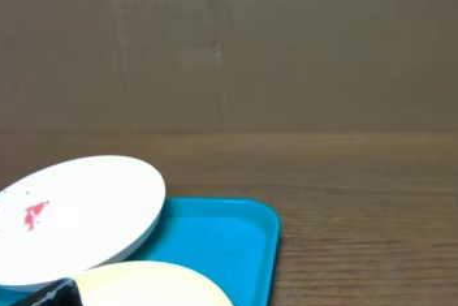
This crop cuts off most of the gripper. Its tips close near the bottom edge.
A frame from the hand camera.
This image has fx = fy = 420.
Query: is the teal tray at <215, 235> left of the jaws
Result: Yes.
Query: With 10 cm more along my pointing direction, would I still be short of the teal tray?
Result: Yes.
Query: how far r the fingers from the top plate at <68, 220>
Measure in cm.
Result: roughly 40.8 cm
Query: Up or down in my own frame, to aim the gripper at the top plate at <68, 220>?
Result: Down.
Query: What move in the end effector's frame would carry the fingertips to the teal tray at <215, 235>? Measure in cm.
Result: Left: 6.8 cm, down: 18.0 cm and forward: 27.2 cm.
